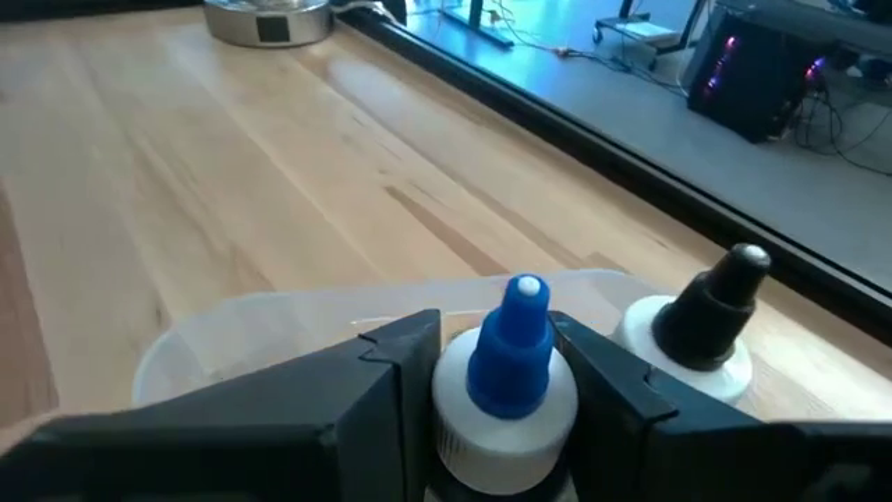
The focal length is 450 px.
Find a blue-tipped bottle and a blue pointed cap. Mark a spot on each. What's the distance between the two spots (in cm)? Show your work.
Blue-tipped bottle: at (506, 402), depth ≈ 7.3 cm
Blue pointed cap: at (512, 353), depth ≈ 6.9 cm
Offset in the image plane ≈ 0.9 cm
Depth offset = 7.3 - 6.9 = 0.4 cm
Straight-line distance = √(offset in the image plane² + depth offset²) = √(0.9² + 0.4²) = 1.0 cm
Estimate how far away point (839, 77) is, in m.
2.098
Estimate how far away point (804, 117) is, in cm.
227.8
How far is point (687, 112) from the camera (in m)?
2.390
